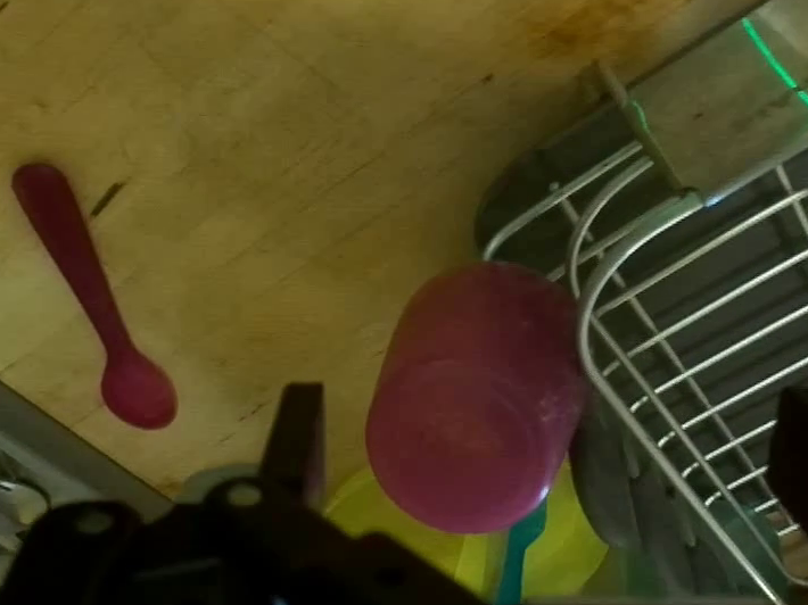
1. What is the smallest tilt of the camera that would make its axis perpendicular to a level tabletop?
39 degrees
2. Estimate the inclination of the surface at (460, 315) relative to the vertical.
13 degrees
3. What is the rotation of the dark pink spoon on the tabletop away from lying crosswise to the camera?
80 degrees
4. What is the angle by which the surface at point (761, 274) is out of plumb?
83 degrees
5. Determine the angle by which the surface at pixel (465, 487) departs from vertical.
64 degrees
